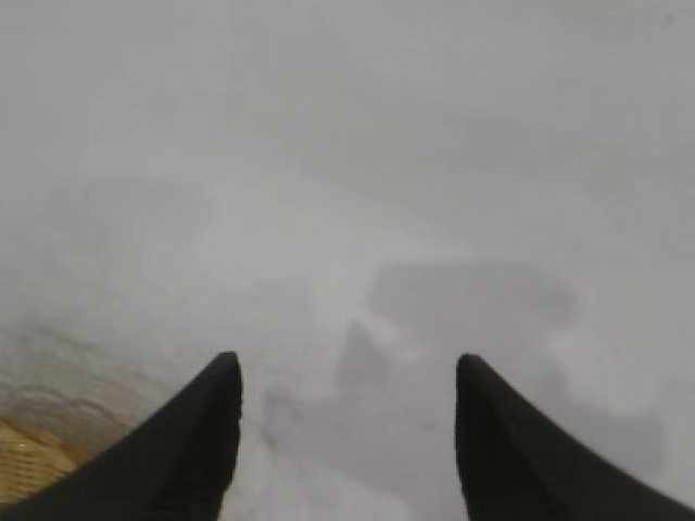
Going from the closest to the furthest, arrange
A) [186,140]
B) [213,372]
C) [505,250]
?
[213,372] → [505,250] → [186,140]

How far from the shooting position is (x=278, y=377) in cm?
25.0

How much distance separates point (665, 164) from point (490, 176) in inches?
3.06

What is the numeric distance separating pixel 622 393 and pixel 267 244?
0.552 feet

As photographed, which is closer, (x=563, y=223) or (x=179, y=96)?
(x=563, y=223)

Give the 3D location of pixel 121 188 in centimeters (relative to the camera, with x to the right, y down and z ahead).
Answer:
(-12.7, -3.3, 30.9)

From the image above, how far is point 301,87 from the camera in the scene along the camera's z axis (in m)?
0.30

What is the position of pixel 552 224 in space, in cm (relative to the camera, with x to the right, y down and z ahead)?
(9.3, -1.1, 25.7)

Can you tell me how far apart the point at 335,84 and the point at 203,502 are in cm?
24.2

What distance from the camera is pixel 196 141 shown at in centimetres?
30.7

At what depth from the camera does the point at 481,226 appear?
261 millimetres

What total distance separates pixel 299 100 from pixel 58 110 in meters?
0.14

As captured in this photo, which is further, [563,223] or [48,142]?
[48,142]

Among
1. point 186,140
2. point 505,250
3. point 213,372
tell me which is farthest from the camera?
point 186,140

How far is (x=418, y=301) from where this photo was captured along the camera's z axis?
0.807ft

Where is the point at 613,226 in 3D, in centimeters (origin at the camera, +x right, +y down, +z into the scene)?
(11.8, -1.0, 25.3)

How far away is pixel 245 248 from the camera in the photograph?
27.6 centimetres

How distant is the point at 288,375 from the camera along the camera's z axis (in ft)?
0.82

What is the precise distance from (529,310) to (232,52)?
0.21 metres

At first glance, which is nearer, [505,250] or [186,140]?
[505,250]

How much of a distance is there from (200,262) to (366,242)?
8.4 cm

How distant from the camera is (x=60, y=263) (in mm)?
296

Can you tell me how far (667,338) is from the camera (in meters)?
0.23
